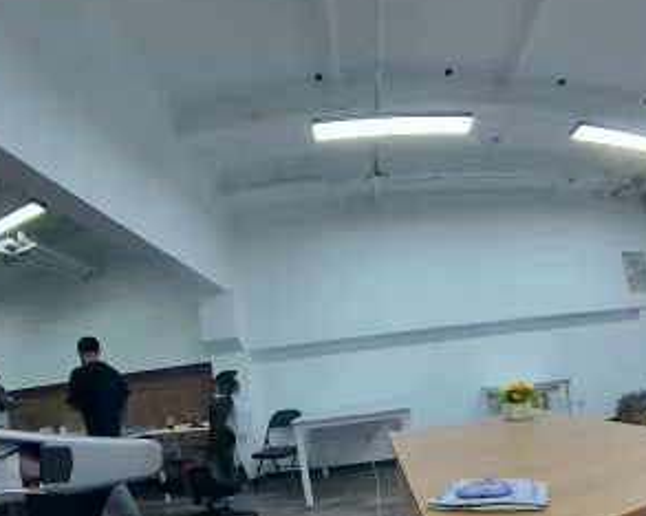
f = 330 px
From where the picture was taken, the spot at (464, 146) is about 3.41 m away.
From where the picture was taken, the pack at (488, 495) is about 0.44 m away.
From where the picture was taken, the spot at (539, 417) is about 1.10 m away.
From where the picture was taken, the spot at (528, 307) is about 3.27 m away.
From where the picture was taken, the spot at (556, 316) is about 3.22 m away.
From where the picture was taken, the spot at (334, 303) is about 3.57 m away.
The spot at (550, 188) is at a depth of 3.70 m.
